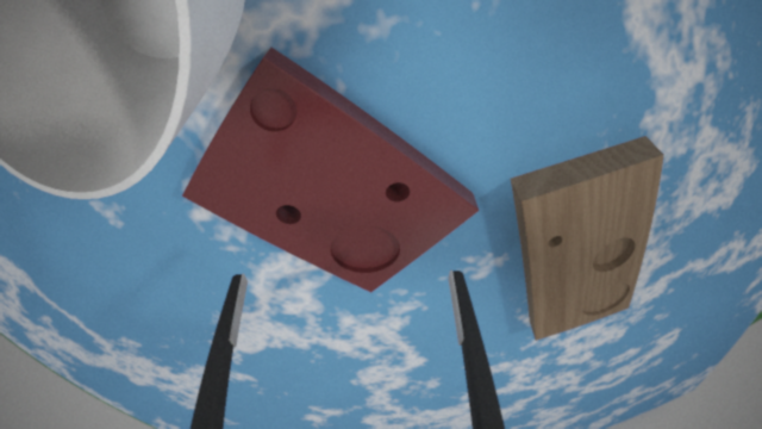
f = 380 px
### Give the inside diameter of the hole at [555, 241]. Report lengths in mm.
9

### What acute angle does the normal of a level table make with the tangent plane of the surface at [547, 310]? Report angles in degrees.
90

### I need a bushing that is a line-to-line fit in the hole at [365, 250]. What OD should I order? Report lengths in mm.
36

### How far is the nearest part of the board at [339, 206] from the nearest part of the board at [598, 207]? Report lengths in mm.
20

